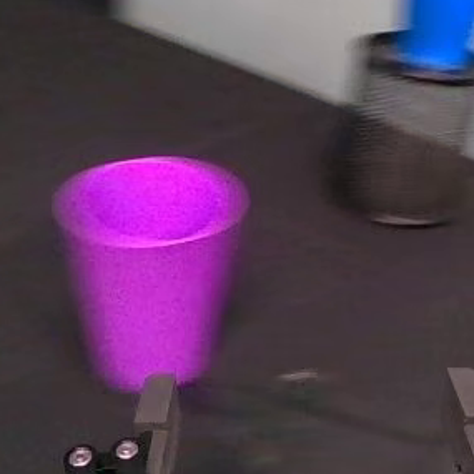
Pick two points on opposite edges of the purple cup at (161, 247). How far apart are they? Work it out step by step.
True size ~ 9.5 cm
Endpoints: (139, 158), (193, 377)
Size in pixels = sqrt((193 - 139)**2 + (377 - 158)**2) = 226 px
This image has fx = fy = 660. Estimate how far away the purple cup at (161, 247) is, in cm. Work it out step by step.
Distance from the camera = focal length * true size / size in pixels = 660 * 9.5 / 226 = 27.7 cm
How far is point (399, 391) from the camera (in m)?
0.285
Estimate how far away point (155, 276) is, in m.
0.231
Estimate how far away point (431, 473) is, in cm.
25.0
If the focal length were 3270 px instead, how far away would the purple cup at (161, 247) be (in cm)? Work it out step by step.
Distance from the camera = focal length * true size / size in pixels = 3270 * 9.5 / 226 = 137.5 cm
